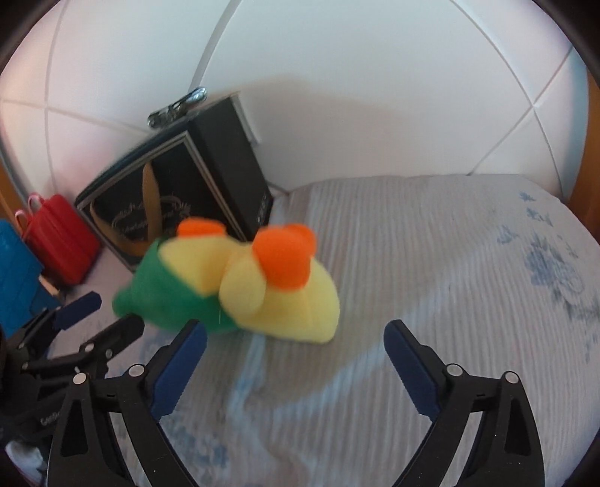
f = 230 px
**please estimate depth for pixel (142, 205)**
9.4 in.

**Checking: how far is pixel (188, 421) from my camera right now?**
6.1 in.

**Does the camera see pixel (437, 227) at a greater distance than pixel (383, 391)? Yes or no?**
Yes.

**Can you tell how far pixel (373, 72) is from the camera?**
8.2 in.

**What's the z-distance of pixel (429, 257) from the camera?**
7.7 in.

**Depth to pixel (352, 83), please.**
8.9 in.

